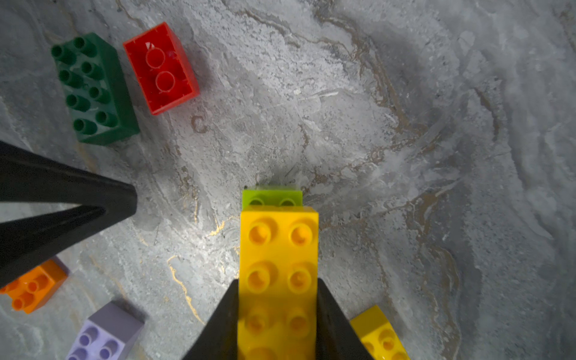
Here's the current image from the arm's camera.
- Distance of the spot at pixel [245, 109] relative to the spot at pixel [208, 184]?
a: 1.4 inches b: 0.8 inches c: 2.4 inches
- c
- What depth does the camera see the spot at pixel [296, 277] at?
a: 5.5 inches b: 3.2 inches
- b
- Work out how far the spot at pixel [208, 184] is from the camera's viewpoint.
a: 1.0 inches b: 1.8 inches c: 3.3 inches d: 6.0 inches
- d
- What is the depth value of the spot at pixel [288, 70]?
a: 1.8 inches b: 6.0 inches c: 3.3 inches
- b
